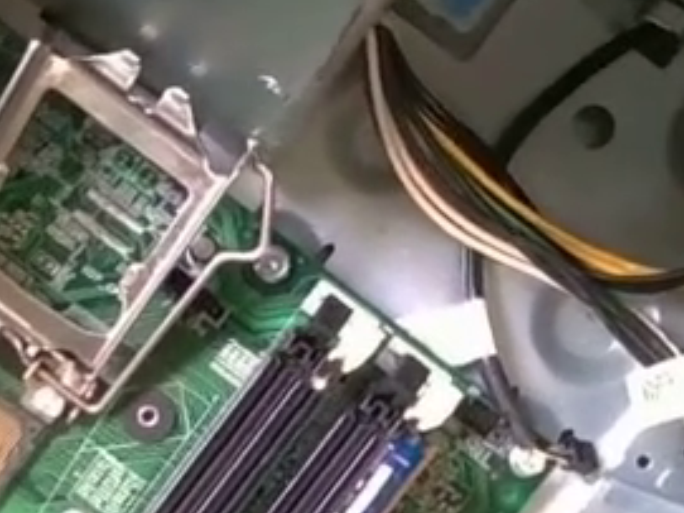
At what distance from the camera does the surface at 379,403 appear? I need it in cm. 21.2 centimetres
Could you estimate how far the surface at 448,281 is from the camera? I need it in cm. 24.0 centimetres
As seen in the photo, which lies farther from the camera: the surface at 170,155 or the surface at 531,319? the surface at 531,319
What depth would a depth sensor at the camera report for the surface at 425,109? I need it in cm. 22.2 centimetres
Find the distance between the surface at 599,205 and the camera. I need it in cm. 24.8 centimetres
